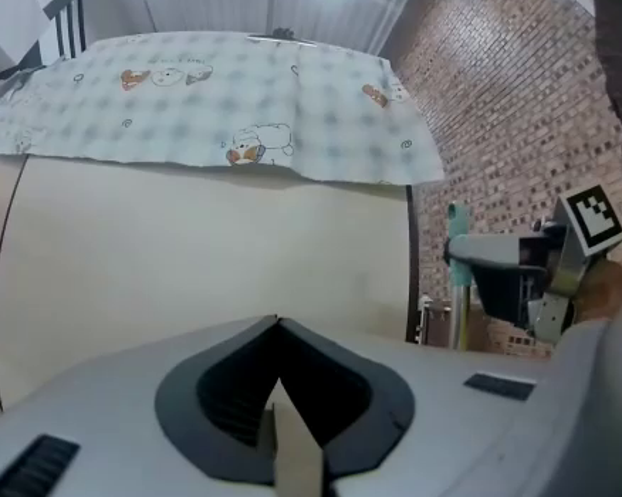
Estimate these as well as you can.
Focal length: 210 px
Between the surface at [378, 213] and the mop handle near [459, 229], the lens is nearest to the mop handle near [459, 229].
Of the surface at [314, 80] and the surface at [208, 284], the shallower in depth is the surface at [208, 284].
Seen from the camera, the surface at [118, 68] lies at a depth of twenty-seven centimetres.
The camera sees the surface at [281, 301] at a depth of thirty-three centimetres.
